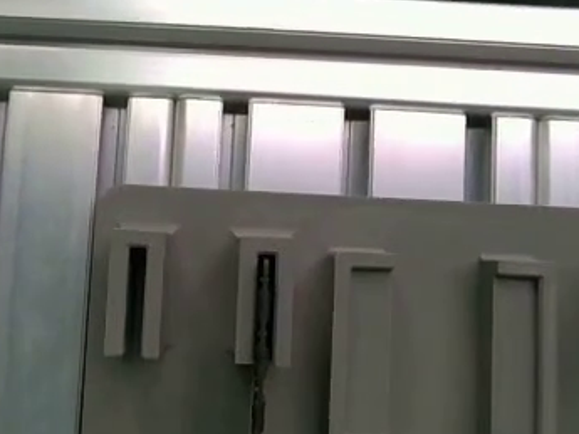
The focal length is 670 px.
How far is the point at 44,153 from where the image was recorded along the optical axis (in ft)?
0.663

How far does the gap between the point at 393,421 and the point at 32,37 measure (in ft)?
0.542

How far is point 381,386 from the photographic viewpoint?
200 millimetres

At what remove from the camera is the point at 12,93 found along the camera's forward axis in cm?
20.1

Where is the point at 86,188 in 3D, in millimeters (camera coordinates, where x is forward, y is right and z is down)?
(203, -64, -9)

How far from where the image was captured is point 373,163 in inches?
8.57

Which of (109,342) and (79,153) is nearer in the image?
(109,342)

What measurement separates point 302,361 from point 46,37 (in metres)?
0.131

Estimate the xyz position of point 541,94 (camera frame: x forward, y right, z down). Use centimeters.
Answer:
(22.8, 8.1, -4.0)

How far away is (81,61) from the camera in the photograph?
20.4 cm

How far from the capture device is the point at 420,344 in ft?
0.689

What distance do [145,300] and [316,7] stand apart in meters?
0.108

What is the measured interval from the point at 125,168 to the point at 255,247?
5.1 cm

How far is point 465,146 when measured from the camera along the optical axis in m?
0.225

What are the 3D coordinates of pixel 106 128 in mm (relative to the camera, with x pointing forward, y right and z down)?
(206, -58, -28)

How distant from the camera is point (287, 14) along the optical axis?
0.700ft

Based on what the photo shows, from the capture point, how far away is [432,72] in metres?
0.222

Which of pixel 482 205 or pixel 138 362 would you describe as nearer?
pixel 138 362

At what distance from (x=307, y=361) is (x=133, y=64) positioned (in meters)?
0.107

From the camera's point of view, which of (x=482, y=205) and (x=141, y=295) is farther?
(x=482, y=205)

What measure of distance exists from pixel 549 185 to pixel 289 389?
0.106 metres
